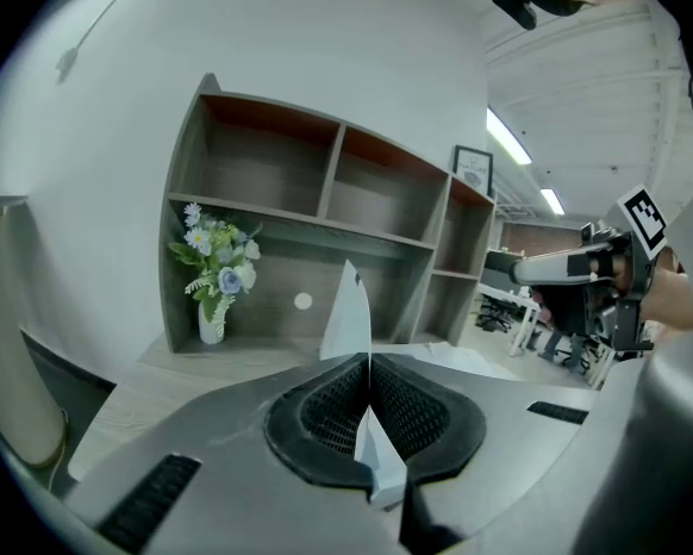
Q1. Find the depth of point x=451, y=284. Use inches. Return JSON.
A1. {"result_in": 25.7}

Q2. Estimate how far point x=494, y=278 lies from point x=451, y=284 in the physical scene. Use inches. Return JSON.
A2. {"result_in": 88.6}

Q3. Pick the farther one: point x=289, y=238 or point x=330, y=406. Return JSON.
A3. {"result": "point x=289, y=238"}

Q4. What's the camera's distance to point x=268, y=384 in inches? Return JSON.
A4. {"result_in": 3.0}

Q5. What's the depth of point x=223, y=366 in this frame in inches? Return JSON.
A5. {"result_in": 13.5}

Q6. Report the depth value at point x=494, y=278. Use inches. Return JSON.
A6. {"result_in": 83.3}

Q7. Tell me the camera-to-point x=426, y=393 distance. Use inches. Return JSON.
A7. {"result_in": 2.6}

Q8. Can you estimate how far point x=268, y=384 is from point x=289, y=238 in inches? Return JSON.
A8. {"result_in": 16.3}

